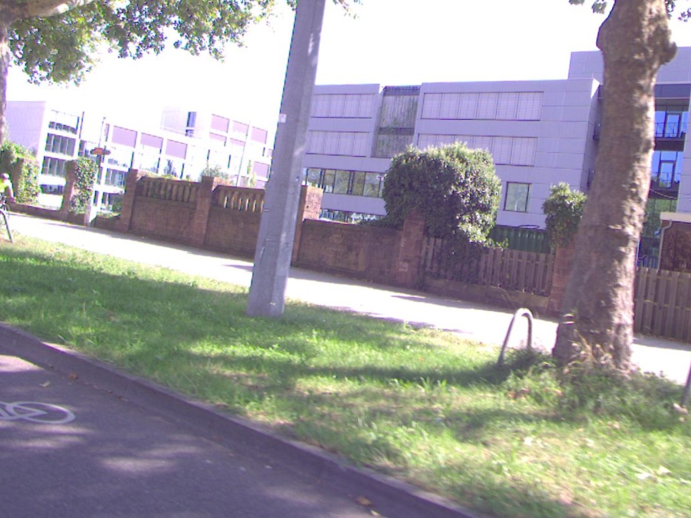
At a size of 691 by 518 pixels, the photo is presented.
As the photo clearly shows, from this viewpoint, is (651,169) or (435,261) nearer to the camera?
(651,169)

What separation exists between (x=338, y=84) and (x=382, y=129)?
26.1ft

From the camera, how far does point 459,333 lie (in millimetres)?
10860

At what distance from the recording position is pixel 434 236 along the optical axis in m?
18.0

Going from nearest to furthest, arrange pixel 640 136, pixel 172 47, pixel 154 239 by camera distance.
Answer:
pixel 640 136 → pixel 172 47 → pixel 154 239

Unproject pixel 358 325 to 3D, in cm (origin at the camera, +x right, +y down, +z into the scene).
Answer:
(21, 95, 995)

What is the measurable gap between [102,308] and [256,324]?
1835 millimetres

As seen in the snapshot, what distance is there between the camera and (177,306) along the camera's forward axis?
959cm

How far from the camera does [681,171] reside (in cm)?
4471

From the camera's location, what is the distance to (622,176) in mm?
6162

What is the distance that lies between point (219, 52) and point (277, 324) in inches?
635

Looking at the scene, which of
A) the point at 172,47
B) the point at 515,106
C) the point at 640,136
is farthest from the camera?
the point at 515,106

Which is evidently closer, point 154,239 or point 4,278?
point 4,278

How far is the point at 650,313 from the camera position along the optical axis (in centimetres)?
1385

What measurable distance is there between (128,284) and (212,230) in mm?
13116

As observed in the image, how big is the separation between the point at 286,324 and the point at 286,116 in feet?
9.27

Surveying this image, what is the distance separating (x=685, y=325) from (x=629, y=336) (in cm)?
849

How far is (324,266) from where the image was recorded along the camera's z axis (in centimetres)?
2051

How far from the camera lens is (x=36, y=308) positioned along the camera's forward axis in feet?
24.7

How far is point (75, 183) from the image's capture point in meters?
30.7

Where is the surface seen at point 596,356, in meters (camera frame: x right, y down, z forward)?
(2.43, 0.92, 6.13)

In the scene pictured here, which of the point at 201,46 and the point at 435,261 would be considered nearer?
the point at 435,261

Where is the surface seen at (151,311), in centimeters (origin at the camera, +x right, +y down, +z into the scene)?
(-233, 61, 860)
